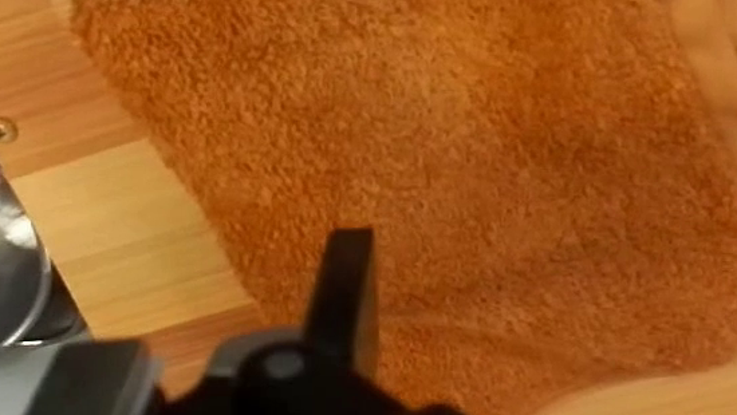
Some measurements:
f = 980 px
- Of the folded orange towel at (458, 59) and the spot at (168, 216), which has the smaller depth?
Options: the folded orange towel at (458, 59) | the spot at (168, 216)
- the folded orange towel at (458, 59)
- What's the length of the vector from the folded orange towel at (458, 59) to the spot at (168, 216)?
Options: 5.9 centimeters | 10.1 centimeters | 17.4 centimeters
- 10.1 centimeters
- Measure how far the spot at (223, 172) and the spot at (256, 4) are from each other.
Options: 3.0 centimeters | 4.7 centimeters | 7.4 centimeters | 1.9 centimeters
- 4.7 centimeters
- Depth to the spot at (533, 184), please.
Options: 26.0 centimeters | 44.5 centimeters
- 26.0 centimeters
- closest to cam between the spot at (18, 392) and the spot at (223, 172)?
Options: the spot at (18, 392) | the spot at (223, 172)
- the spot at (223, 172)
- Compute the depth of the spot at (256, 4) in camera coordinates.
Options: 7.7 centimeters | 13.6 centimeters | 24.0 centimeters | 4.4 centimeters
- 24.0 centimeters
